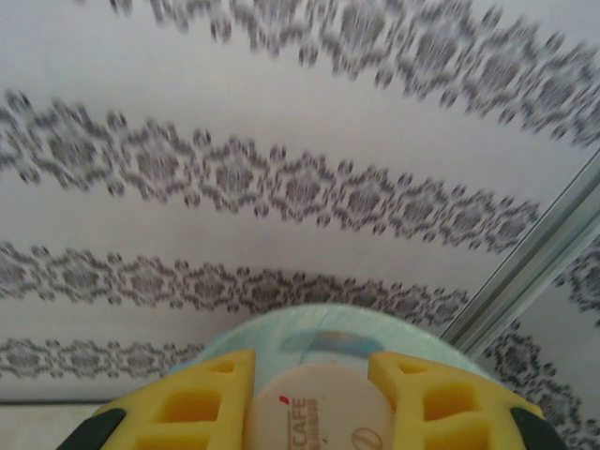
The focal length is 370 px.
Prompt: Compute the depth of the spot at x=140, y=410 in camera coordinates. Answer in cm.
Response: Approx. 7.3 centimeters.

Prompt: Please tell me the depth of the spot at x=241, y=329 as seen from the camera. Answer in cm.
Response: Approx. 23.4 centimeters.

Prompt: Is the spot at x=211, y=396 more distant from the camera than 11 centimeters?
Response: No.

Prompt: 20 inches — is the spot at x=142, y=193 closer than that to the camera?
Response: Yes.

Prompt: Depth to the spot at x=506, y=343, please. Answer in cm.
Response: Approx. 44.7 centimeters.

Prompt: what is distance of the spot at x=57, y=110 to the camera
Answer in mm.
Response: Approx. 248 millimeters.

